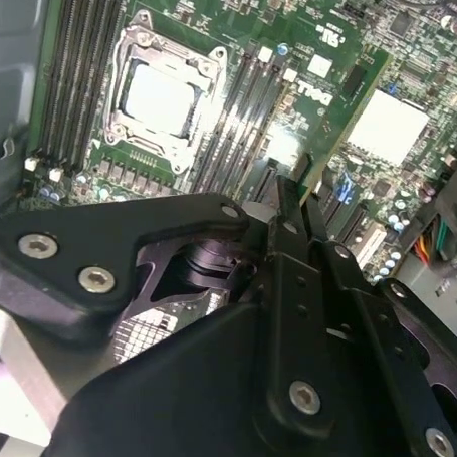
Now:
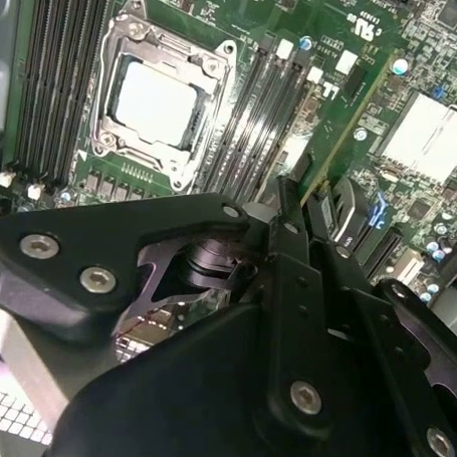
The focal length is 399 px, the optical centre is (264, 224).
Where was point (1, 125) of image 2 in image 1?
[27, 118]
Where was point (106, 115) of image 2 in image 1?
[118, 108]
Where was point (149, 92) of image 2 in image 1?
[153, 90]
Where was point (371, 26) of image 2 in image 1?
[336, 35]
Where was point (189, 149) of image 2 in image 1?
[187, 137]
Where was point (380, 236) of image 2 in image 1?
[349, 211]
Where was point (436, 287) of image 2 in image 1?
[398, 255]
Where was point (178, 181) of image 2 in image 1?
[177, 165]
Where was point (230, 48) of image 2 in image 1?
[221, 53]
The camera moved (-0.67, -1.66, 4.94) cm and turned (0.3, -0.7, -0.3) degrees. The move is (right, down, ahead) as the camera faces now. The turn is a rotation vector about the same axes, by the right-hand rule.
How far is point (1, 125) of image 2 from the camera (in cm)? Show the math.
Match in image 1: (27, 118)
Lens distortion: small
With the camera's turn undone = (27, 118) rotated by (-0.3, 0.7, 0.3) degrees = (34, 120)
Parallax in x = 34 - 1 = 33 px
Pixels from centre = 34 - 264 = -230 px
Depth = (focal length * move right - pixels from centre * move ahead) / parallax = (399 * (-0.67) - (-230) * 4.94) / 33 = (-267.33 - (-1136.2)) / 33 = 868.87 / 33 = 26.3 cm
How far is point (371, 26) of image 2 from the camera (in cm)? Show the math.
Match in image 1: (336, 35)
Lens distortion: small
With the camera's turn undone = (336, 35) rotated by (-0.3, 0.7, 0.3) degrees = (342, 38)
Parallax in x = 342 - 371 = -29 px
Pixels from centre = 342 - 264 = 78 px
Depth = (focal length * move right - pixels from centre * move ahead) / parallax = (399 * (-0.67) - 78 * 4.94) / (-29) = (-267.33 - 385.32) / (-29) = -652.65 / (-29) = 22.5 cm
